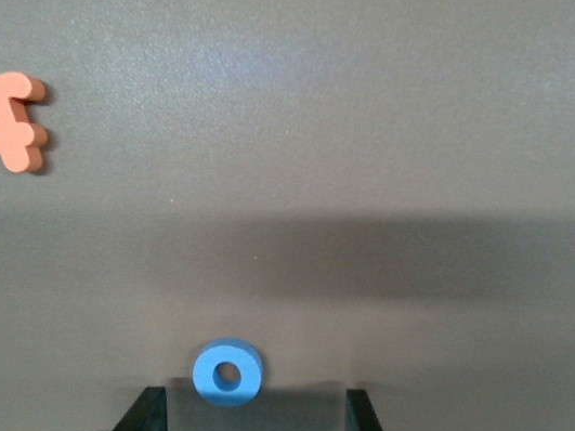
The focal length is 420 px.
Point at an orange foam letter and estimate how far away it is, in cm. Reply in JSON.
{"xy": [15, 139], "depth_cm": 13.6}
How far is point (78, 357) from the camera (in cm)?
16.0
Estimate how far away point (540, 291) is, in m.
0.146
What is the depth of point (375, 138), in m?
0.138
